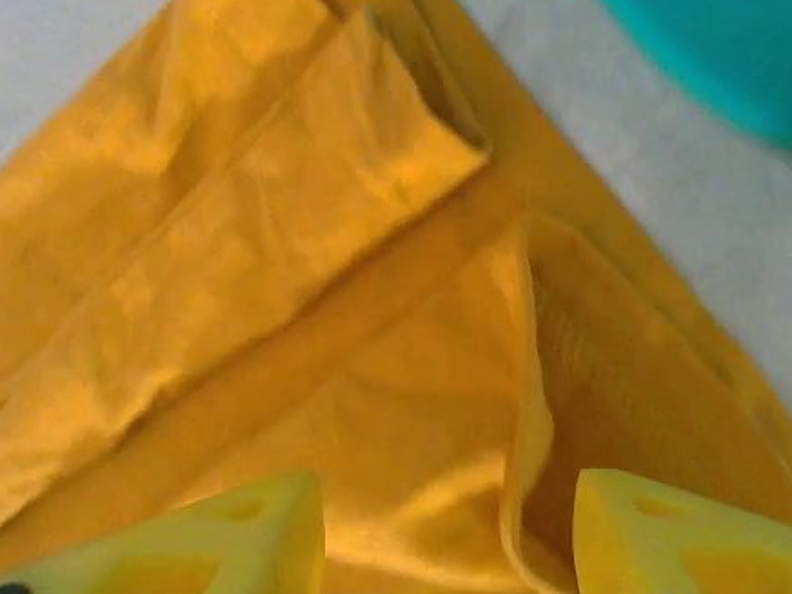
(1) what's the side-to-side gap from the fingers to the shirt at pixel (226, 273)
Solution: left 5.4 centimeters
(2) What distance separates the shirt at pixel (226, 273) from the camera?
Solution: approx. 17.8 centimeters
